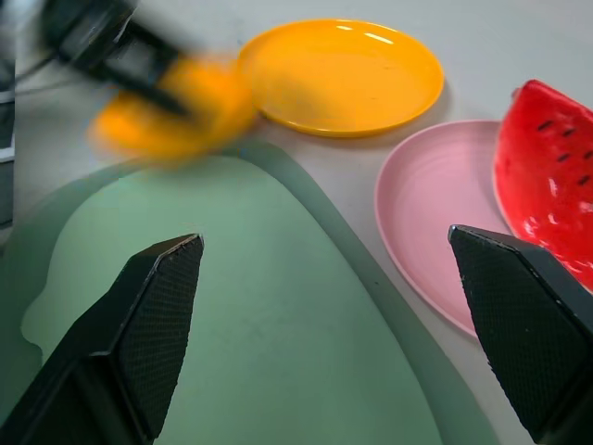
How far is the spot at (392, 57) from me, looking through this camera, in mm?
Its depth is about 368 millimeters.
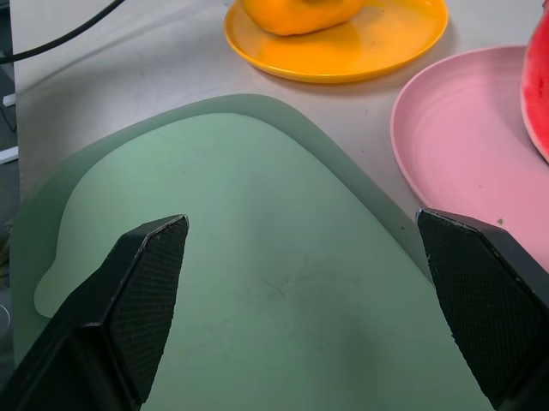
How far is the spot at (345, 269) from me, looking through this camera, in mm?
Its depth is about 174 millimeters.
